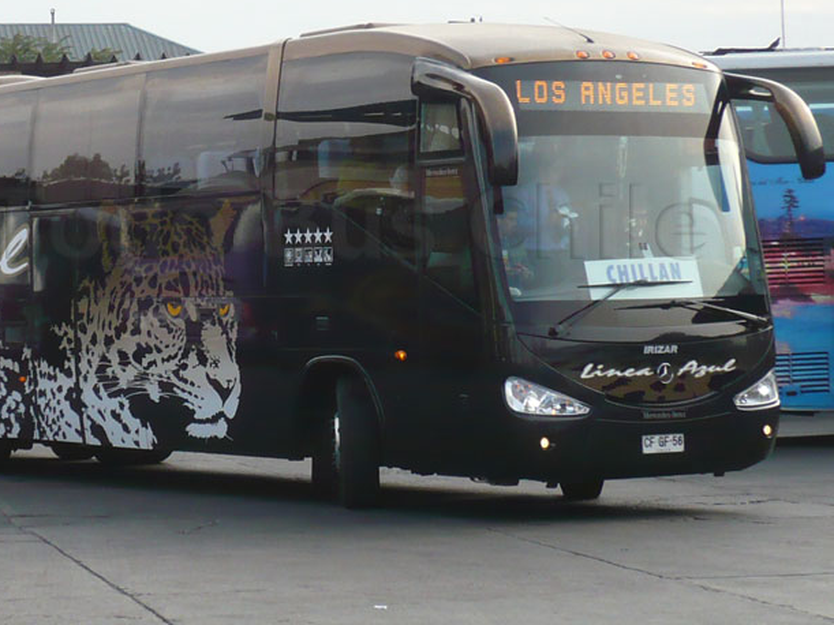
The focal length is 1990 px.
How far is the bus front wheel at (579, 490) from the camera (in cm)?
1457.0
